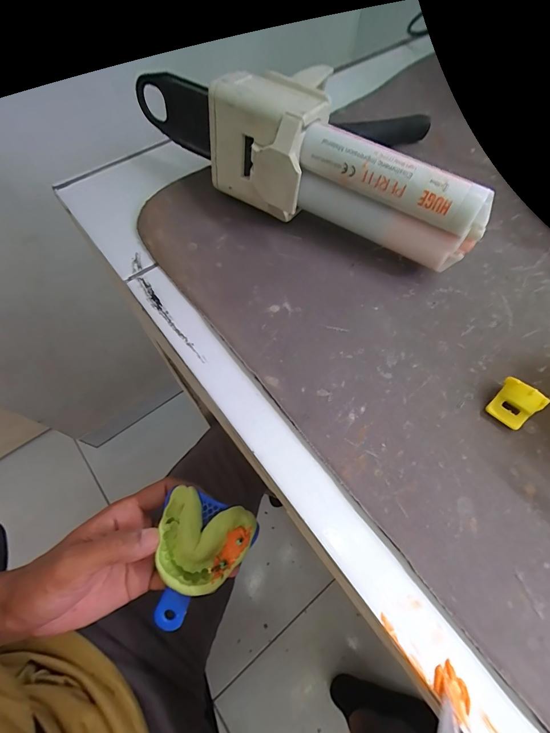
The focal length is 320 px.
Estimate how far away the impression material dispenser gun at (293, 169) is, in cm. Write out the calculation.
Edge pixels: (140, 76), (476, 245)
Actual size ≈ 22.8 cm
Size in the image = sqrt((476 - 140)^2 + (245 - 76)^2) = 376 px
Depth = focal length * actual size / size in the image = 320 * 22.8 / 376 = 19.4 cm
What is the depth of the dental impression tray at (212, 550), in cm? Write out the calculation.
Edge pixels: (176, 486), (175, 631)
Actual size ≈ 10.7 cm
Size in the image = sqrt((176 - 175)^2 + (631 - 486)^2) = 145 px
Depth = focal length * actual size / size in the image = 320 * 10.7 / 145 = 23.6 cm
